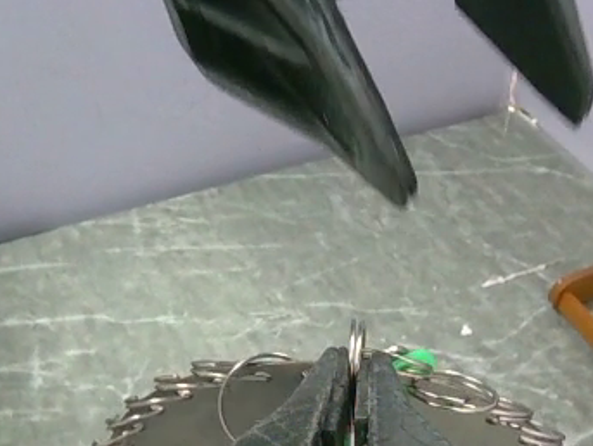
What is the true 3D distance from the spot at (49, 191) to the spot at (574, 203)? 61.1 cm.
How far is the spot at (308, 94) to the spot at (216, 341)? 51.0 cm.
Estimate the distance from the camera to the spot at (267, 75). 19.0 cm.
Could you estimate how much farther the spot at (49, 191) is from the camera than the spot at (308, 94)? 64.0 cm.
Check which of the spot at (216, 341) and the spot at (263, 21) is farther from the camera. The spot at (216, 341).
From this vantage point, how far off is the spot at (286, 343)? 65.0 cm.
